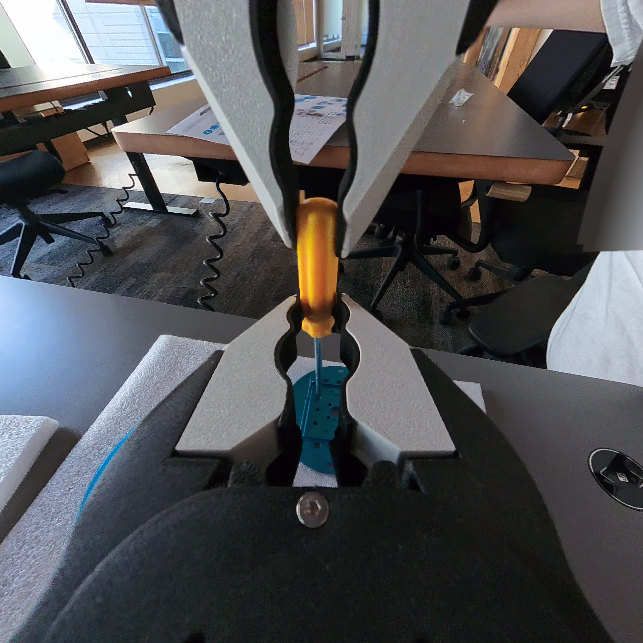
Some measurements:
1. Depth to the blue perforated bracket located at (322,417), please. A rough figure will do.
Approx. 19cm.
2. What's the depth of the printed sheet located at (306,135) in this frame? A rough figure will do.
Approx. 44cm.
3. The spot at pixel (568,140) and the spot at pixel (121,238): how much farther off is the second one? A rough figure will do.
Approx. 78cm.
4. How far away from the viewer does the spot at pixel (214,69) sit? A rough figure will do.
Approx. 7cm.
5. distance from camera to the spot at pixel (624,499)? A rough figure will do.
Approx. 16cm.
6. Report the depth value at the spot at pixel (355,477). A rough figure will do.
Approx. 17cm.
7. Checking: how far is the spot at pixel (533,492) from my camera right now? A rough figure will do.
Approx. 6cm.
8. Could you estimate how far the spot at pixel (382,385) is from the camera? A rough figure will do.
Approx. 8cm.
